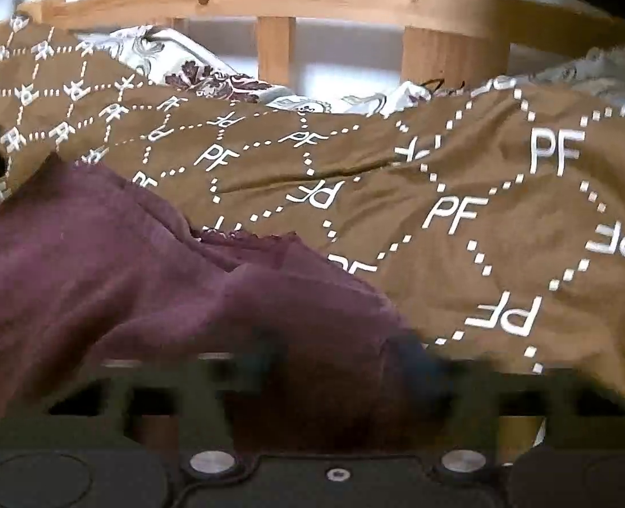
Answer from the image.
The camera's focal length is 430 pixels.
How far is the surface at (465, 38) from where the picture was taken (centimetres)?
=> Somewhere near 39.7 cm.
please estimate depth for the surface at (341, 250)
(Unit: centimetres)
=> Estimated at 26.3 cm.
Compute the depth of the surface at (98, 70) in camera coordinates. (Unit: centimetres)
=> Approximately 47.9 cm.
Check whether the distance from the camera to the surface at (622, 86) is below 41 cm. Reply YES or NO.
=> YES
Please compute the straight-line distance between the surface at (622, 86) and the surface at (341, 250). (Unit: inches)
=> Around 9.4 in, point to point.
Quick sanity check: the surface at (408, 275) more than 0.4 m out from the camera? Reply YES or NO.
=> NO
